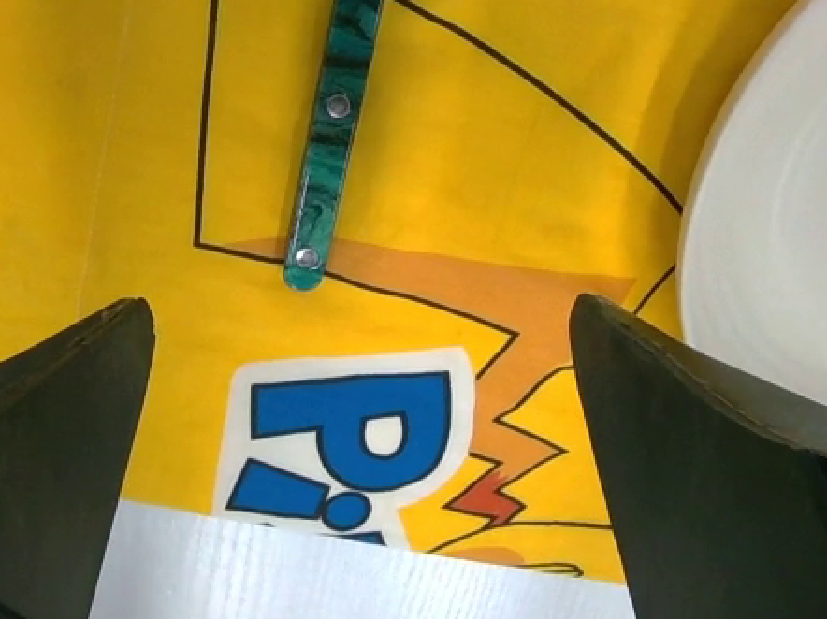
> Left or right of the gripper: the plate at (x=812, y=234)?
right
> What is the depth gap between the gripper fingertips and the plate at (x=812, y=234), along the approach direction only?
0.059 m
